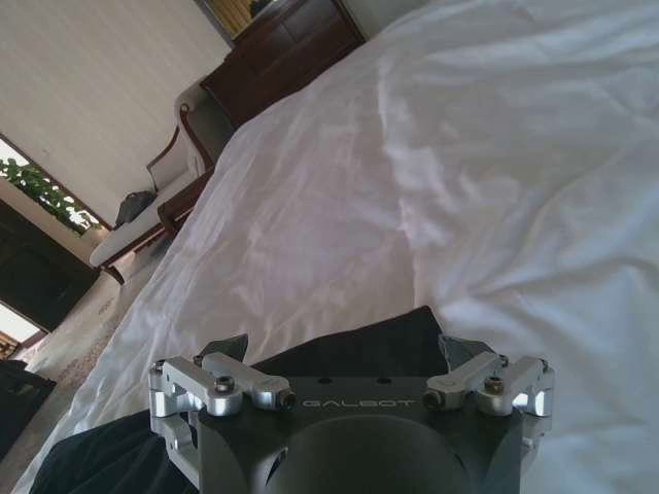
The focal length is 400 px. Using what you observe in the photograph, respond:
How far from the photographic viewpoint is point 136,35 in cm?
321.5

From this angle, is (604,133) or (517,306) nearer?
(517,306)

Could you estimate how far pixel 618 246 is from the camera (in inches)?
10.72

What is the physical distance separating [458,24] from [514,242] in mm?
690

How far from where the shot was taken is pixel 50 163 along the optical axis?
3932 mm

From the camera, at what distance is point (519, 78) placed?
525mm

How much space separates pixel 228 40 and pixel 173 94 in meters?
0.703

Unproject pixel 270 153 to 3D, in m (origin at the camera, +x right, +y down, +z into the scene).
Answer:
(-0.143, -0.252, 1.046)

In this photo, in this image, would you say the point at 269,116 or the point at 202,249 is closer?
the point at 202,249

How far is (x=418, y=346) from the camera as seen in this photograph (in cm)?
30.9

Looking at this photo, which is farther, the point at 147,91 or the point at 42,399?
the point at 147,91

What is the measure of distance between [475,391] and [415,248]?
12.07 inches

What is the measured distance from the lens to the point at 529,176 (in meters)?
0.383

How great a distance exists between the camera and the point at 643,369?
0.220 metres

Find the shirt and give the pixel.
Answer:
(104, 453)

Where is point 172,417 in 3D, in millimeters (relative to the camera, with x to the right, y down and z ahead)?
(-60, 65, 157)

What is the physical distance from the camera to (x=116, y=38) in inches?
127.31

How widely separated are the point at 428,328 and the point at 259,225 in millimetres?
466
